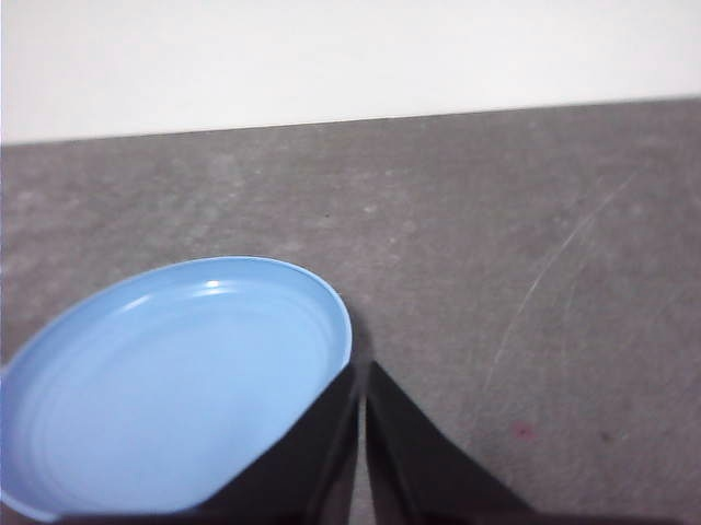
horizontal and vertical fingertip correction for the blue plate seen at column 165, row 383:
Left 4.6 inches and down 4.0 inches
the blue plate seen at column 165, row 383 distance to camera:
11.6 inches
